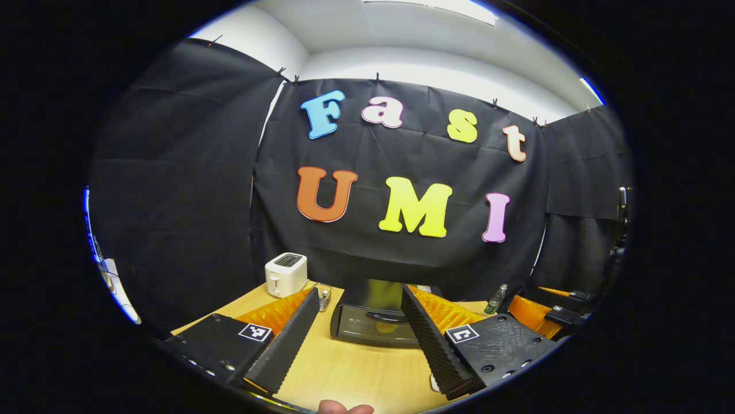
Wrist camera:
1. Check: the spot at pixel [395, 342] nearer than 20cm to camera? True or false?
false
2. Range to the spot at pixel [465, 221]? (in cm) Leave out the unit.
82
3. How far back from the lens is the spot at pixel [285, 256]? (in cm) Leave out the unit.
72
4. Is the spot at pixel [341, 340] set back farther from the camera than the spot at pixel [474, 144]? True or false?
false
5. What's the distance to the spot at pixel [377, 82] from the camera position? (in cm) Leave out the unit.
83
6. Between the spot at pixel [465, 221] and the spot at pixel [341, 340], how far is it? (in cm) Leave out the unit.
80
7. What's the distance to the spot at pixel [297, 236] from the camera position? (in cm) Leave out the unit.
87
